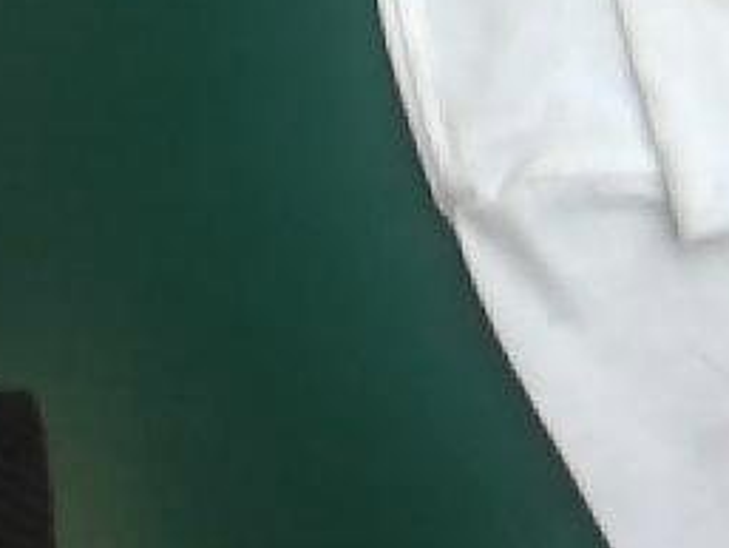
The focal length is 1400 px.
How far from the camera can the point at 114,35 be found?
0.33m

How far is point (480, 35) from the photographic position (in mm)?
323

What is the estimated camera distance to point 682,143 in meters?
0.31

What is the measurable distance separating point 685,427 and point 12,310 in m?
0.15

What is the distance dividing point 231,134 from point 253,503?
8.3 cm

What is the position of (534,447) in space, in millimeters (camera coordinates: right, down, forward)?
(38, 38, 317)

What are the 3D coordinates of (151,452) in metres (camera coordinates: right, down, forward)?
(-0.047, 0.039, 0.326)

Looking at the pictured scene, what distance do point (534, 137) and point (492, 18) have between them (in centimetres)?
3.0

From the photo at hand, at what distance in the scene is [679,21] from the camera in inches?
12.39

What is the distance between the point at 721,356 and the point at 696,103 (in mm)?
57

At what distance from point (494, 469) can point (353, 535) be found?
1.35 inches

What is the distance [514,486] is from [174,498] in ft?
0.25

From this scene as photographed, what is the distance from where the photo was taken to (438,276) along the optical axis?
32.2cm

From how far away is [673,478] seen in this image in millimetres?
308

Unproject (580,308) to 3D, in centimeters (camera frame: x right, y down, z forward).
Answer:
(4.8, 0.8, 31.4)

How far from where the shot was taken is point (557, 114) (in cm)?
31.8

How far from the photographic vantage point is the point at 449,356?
1.051ft

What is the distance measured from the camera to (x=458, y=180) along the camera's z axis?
0.32 m
